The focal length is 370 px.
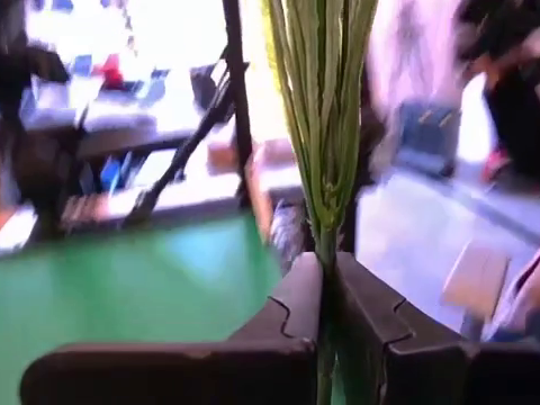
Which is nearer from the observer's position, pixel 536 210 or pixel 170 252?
pixel 170 252

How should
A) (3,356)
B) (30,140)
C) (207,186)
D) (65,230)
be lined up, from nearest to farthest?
(3,356)
(30,140)
(65,230)
(207,186)

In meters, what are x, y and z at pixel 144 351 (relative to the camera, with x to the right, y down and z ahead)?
(-0.012, 0.014, 0.035)

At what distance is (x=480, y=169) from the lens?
2.709 metres

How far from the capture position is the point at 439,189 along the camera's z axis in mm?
2685

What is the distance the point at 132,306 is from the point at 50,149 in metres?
0.306

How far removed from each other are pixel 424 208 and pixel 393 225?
1.163ft

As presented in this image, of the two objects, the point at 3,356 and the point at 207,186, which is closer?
the point at 3,356

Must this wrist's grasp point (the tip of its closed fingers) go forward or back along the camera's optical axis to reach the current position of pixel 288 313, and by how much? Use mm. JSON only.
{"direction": "back", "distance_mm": 41}

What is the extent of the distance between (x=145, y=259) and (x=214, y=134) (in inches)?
9.49

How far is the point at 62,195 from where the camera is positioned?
0.649 meters

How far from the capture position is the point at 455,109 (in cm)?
255.5

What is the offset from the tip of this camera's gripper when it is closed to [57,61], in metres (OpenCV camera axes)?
(-0.230, -0.162, 0.272)

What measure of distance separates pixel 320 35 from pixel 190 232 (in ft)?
2.077

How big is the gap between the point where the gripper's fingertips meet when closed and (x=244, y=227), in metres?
0.589

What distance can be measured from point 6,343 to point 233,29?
53.5cm

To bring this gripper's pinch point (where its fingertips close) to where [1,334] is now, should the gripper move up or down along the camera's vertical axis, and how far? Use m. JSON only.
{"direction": "down", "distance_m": 0.149}

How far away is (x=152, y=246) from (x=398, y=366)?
2.102 feet

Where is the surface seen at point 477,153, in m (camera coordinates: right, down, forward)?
(1.612, -0.381, 2.716)

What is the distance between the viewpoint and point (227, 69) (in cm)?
60.9

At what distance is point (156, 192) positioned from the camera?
0.690 m

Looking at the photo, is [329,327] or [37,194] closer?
[329,327]

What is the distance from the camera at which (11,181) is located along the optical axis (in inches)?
23.58

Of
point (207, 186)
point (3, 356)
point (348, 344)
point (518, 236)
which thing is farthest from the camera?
point (518, 236)

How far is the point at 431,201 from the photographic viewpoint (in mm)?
2541

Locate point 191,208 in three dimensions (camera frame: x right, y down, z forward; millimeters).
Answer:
(-154, 12, 736)

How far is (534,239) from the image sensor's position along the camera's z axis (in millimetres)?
2052
